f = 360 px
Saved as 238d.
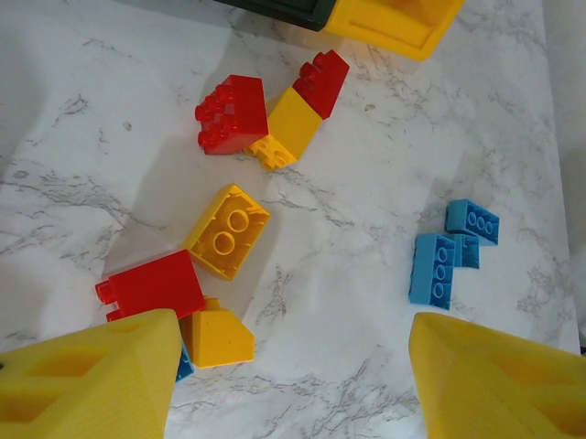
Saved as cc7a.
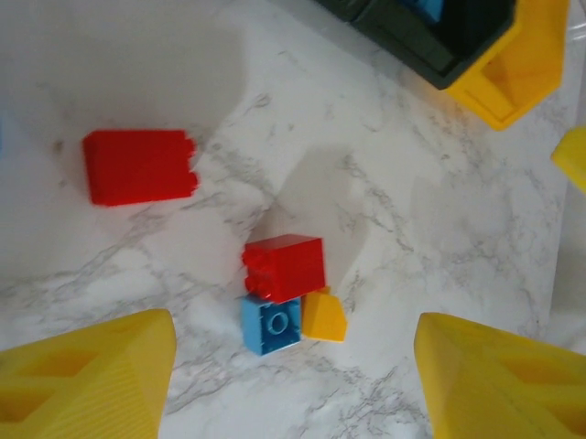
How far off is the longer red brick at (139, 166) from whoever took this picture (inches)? 6.0 in
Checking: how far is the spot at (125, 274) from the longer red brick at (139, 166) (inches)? 2.4 in
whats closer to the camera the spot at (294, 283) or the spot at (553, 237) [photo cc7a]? the spot at (294, 283)
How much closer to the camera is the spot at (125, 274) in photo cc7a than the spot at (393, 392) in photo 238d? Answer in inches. 4.7 in
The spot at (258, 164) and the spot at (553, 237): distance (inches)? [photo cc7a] 23.7 in
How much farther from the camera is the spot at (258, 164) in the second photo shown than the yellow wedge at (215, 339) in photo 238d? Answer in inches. 1.6 in
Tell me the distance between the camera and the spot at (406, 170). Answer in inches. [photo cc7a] 12.8 in
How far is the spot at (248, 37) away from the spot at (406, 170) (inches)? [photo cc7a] 7.1 in
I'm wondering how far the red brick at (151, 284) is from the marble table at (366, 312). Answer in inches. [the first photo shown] 7.1 in
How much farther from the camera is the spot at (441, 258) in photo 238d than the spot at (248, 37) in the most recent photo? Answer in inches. 4.2 in
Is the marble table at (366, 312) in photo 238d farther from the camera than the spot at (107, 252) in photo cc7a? yes
